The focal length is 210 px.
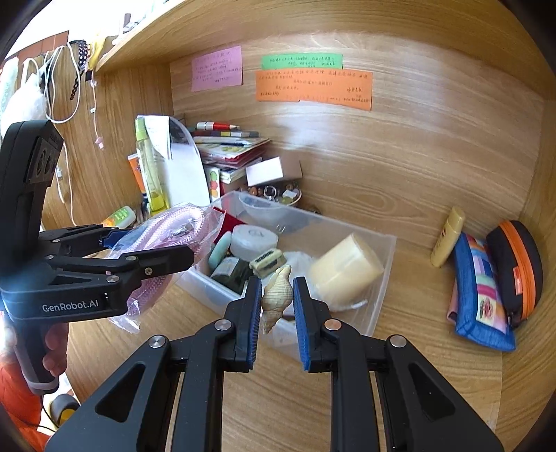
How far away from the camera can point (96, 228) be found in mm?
142

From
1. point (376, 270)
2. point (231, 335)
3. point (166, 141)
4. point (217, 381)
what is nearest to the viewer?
point (217, 381)

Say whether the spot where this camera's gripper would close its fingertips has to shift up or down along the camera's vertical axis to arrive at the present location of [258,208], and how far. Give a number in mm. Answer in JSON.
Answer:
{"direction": "up", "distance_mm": 74}

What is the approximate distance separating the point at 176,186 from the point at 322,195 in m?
0.291

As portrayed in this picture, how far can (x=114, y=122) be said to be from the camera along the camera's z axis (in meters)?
0.330

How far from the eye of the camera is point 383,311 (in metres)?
0.237

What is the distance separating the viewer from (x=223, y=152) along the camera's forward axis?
0.320m

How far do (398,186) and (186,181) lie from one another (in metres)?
0.376

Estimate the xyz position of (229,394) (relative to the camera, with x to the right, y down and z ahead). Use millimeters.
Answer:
(-44, 160, 163)

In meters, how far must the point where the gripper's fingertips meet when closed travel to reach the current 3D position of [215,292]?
0.089

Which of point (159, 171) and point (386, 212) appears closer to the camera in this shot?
point (386, 212)

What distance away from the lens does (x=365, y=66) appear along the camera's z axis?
0.751 feet

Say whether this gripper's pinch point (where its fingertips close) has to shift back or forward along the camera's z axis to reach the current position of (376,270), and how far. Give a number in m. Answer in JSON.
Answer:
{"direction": "forward", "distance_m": 0.058}

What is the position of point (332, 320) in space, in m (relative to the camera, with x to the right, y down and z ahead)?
(0.023, 0.036, 0.080)

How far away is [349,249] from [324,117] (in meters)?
0.236

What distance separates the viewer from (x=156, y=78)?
0.367m

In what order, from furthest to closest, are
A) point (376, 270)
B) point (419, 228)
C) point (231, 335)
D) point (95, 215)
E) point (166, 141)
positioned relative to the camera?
point (95, 215) > point (419, 228) > point (166, 141) > point (376, 270) > point (231, 335)

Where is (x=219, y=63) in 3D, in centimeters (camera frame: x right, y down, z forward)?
(-11.4, -34.6, 33.1)

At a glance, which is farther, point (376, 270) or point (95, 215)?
point (95, 215)

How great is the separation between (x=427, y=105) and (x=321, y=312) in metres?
0.324

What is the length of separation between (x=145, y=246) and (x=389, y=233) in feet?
1.227

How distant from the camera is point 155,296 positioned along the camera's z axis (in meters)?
0.131

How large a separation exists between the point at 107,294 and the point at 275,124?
0.376m

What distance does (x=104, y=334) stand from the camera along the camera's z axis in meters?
0.197

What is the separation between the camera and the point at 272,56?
284 millimetres

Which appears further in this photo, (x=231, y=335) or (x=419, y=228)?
(x=419, y=228)

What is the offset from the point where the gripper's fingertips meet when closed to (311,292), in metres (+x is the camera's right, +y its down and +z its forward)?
(0.037, 0.025, 0.082)
